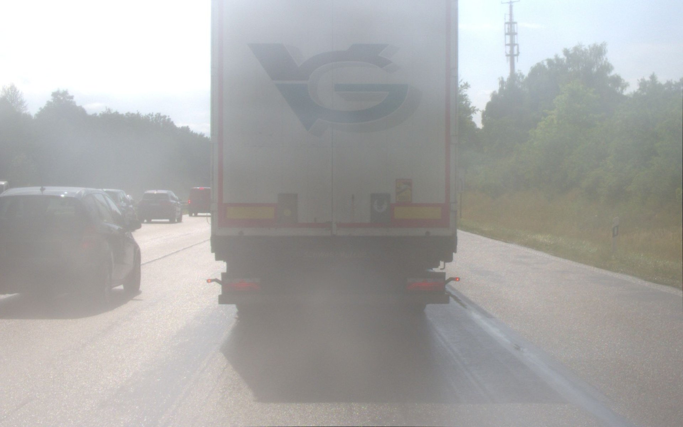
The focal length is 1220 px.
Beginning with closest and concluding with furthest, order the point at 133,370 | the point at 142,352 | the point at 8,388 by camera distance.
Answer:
1. the point at 8,388
2. the point at 133,370
3. the point at 142,352

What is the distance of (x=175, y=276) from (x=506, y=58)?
3.96 m

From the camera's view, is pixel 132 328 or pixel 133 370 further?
pixel 132 328

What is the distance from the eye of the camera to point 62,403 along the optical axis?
868cm

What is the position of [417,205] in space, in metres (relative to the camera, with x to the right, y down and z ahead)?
(0.79, -0.04, 12.35)

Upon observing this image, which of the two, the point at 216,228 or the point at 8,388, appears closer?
the point at 8,388

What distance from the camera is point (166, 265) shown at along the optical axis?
39.7 ft

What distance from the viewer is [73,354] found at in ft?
36.8

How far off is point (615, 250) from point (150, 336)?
1752 cm

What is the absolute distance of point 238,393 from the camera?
9069 mm

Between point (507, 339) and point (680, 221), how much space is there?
32514 mm

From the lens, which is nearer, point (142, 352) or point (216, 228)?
point (142, 352)

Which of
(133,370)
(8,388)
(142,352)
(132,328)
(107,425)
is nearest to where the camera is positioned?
(107,425)

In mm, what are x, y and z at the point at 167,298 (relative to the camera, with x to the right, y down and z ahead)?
(-1724, 891, 12209)

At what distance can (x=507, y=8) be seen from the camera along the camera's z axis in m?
12.2

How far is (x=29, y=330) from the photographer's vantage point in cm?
1291

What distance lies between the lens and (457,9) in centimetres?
1245

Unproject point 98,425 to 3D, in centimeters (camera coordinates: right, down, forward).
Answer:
(-157, 140, 793)

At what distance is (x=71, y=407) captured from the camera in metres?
8.56

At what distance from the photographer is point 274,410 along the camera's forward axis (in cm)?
843

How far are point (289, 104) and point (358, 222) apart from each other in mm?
1406

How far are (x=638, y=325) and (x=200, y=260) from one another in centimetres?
524

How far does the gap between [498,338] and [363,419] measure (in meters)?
4.89
